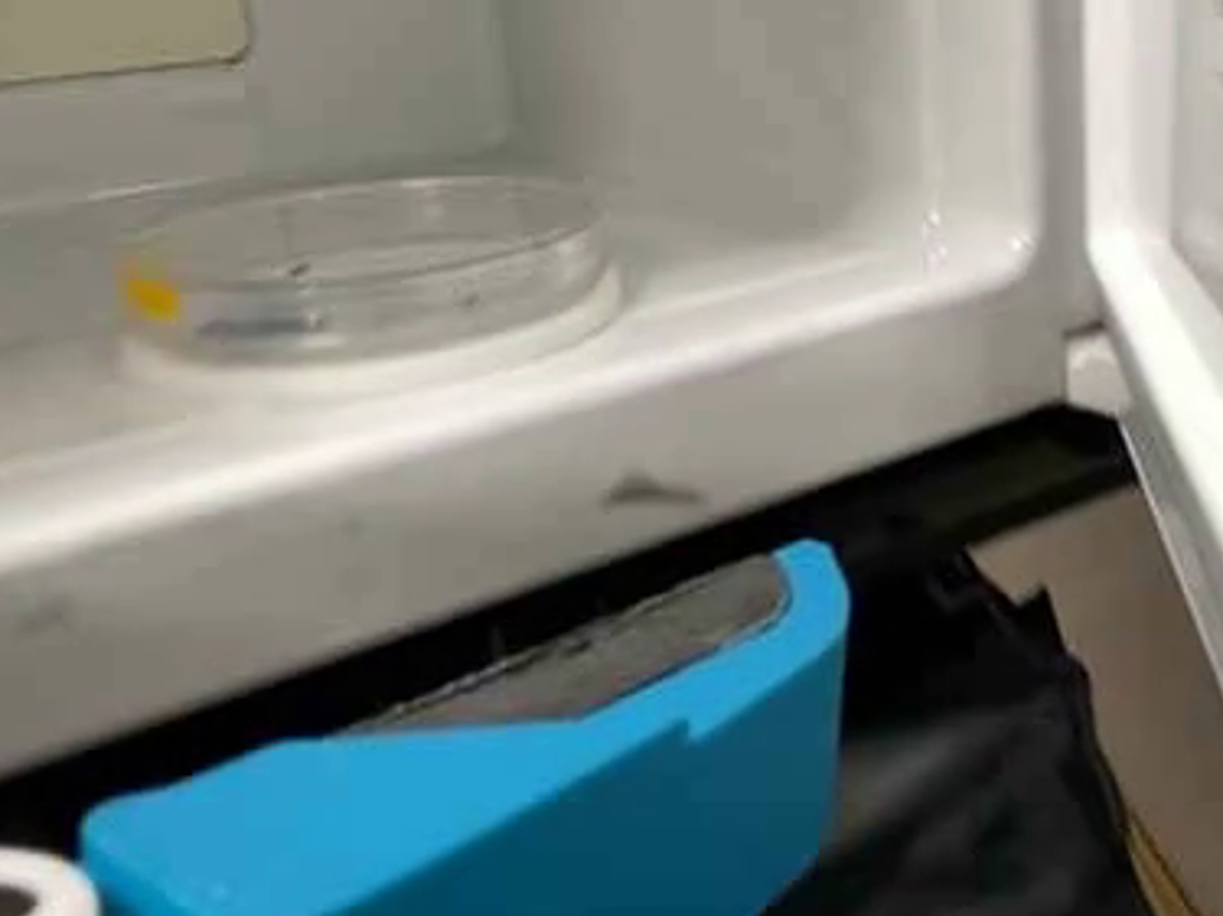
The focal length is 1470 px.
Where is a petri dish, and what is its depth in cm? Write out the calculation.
Position in the image: (409, 278)
Opposite edges: (126, 316), (605, 252)
Apparent size = sqrt((605 - 126)**2 + (316 - 252)**2) = 483 px
Real size ~ 9.1 cm
Depth = focal length * real size / apparent size = 1470 * 9.1 / 483 = 27.7 cm
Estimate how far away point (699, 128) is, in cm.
41.4
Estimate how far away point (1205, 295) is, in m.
0.245
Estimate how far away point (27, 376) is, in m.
0.281
